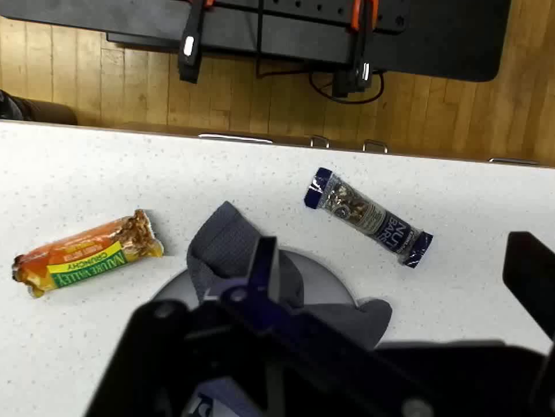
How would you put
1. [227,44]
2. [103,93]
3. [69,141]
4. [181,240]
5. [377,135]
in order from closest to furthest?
[69,141]
[181,240]
[227,44]
[103,93]
[377,135]

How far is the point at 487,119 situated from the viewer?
1445mm

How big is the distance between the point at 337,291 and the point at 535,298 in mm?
359

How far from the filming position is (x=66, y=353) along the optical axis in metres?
0.451

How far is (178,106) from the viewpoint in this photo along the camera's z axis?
1.269 metres

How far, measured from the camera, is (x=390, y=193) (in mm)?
477

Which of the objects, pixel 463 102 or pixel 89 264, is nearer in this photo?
pixel 89 264

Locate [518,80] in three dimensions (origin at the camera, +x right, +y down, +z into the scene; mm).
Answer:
(856, -454, 1432)

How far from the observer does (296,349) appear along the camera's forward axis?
86 mm

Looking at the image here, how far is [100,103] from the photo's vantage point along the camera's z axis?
1231 mm

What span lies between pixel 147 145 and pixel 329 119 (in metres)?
1.001

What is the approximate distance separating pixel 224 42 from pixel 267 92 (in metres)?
0.840

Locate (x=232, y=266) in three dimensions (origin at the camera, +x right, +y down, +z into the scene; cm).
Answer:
(-4.6, 6.0, 43.9)

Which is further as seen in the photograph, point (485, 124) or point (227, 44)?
point (485, 124)

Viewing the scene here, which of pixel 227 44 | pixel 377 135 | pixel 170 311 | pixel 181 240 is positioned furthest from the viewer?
pixel 377 135

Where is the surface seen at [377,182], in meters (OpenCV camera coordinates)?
(0.114, -0.030, 0.470)

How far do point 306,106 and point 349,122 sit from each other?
5.98 inches

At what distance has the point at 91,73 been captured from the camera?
47.52 inches

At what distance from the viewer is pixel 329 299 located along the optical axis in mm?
487

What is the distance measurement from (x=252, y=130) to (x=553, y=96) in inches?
43.87

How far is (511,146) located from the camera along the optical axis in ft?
4.877

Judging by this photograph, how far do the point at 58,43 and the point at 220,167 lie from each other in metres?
0.989

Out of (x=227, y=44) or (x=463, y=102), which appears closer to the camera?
(x=227, y=44)
